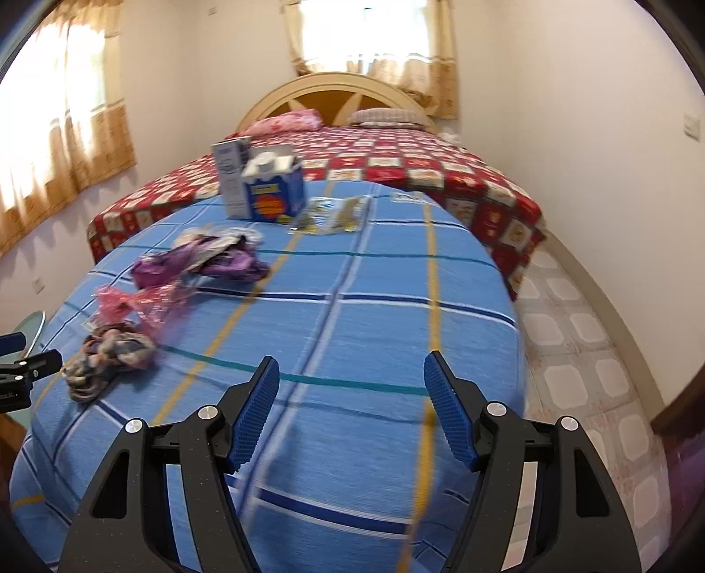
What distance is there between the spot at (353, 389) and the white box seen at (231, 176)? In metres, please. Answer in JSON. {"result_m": 0.362}
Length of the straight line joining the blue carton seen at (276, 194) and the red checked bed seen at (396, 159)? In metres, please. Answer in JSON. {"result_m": 0.452}
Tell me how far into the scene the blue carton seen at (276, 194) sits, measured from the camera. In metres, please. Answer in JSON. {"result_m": 0.356}
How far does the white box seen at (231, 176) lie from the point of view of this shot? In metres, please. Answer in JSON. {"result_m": 0.363}
